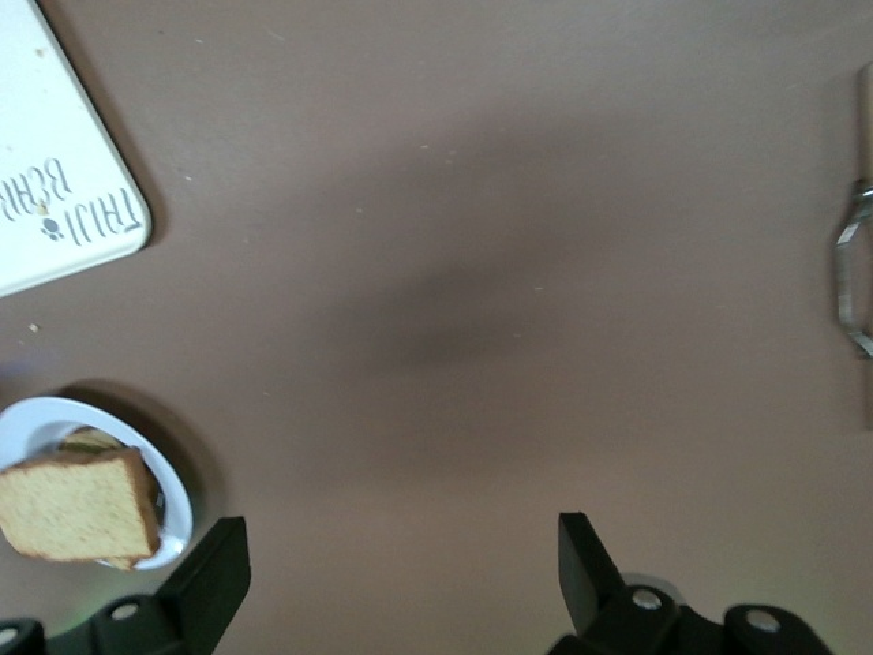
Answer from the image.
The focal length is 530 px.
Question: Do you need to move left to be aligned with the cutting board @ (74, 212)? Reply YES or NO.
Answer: YES.

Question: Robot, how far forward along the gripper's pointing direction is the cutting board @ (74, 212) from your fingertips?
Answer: 27.7 centimetres.

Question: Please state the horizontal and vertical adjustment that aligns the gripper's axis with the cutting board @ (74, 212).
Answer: Left by 28.2 centimetres and up by 12.4 centimetres.

